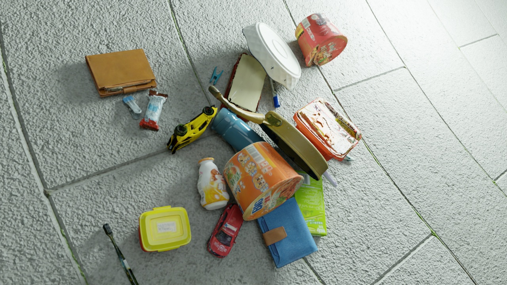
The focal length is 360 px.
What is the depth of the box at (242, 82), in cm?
92.4
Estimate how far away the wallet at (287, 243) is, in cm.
81.5
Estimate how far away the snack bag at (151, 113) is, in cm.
82.0
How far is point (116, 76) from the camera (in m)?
0.807
